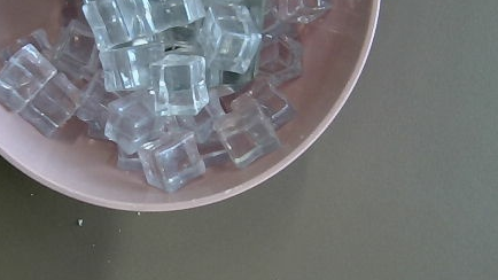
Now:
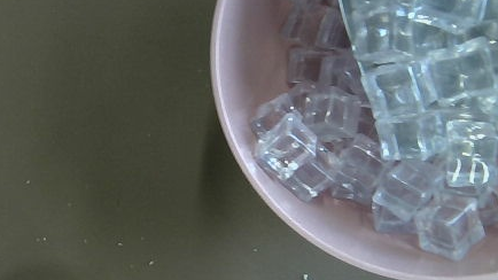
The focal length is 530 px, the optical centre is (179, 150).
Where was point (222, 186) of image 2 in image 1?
hidden
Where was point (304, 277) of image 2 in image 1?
[79, 222]
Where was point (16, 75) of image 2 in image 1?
out of view
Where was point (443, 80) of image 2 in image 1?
[154, 11]
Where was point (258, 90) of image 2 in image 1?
[18, 25]
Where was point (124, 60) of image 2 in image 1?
out of view
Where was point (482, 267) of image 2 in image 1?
[187, 197]
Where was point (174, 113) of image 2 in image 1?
out of view
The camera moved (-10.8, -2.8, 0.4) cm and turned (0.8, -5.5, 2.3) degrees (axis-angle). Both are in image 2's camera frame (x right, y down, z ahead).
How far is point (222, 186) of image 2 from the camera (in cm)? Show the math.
Same point in image 1: hidden, so can't triangulate
Depth ≈ 34.2 cm
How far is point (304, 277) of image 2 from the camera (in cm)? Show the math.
Same point in image 1: (79, 222)
Lens distortion: small
Without the rotation = (79, 222) rotated by (-0.8, 5.5, -2.3) degrees = (134, 231)
Shift in x = 134 − 304 = -170 px
Pixels from centre = 134 − 179 = -45 px
Depth = (focal length × move right − pixels from centre × move ahead) / shift = (530 × (-10.8) − (-45) × 0.4) / (-170) = (-5724 − (-18)) / (-170) = -5706 / (-170) = 33.6 cm
